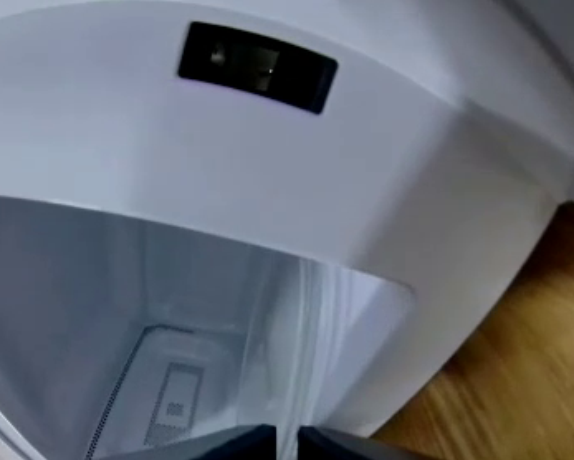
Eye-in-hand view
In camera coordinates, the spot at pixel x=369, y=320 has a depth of 3 inches.
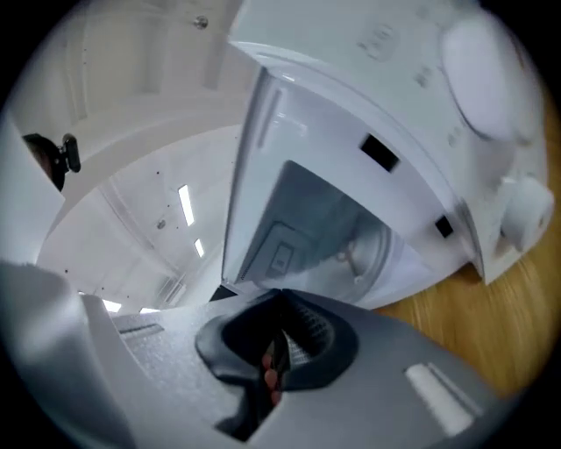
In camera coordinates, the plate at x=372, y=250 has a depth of 8 inches.
